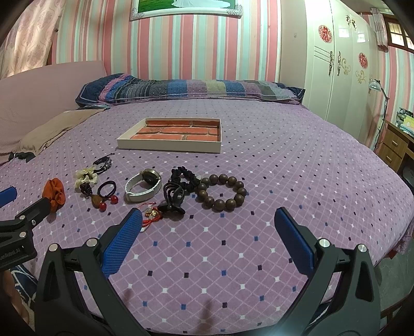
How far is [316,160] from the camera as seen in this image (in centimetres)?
43.3

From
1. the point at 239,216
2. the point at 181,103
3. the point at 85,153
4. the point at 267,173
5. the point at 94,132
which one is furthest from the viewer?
the point at 181,103

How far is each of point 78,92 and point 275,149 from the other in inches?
67.42

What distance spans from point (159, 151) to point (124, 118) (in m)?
0.502

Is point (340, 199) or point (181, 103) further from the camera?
point (181, 103)

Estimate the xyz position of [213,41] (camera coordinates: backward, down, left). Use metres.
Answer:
(-1.479, -1.461, -0.090)

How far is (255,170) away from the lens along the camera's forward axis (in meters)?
0.383

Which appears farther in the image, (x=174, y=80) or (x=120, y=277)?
(x=174, y=80)

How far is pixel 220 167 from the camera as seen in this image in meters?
0.390

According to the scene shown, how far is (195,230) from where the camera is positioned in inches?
9.53

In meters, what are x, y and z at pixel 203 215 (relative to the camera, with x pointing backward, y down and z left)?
(-0.266, 0.087, 0.005)

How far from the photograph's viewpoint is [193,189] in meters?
0.311

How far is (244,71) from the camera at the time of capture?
1693 mm

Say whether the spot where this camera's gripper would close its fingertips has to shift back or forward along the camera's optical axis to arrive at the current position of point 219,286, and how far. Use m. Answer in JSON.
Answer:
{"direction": "forward", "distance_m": 0.043}

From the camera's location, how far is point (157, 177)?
0.309 meters

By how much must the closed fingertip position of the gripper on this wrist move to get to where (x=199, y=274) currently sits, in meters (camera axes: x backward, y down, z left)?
(-0.057, 0.118, 0.011)

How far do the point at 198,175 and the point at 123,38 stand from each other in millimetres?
2145

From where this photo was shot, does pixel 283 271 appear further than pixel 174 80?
No

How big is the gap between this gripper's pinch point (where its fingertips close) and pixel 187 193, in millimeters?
186

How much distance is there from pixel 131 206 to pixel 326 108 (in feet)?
6.415

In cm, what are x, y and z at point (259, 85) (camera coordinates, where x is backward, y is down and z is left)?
(-134.3, -75.9, -50.5)

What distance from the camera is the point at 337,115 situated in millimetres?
1352

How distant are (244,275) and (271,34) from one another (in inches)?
91.09

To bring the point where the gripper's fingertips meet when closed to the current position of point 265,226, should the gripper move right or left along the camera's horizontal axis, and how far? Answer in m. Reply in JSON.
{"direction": "right", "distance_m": 0.100}

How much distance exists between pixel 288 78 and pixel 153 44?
1661mm

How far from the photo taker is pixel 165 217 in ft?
0.853

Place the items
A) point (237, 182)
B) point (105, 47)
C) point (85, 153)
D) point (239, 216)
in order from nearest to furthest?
point (239, 216) → point (237, 182) → point (85, 153) → point (105, 47)
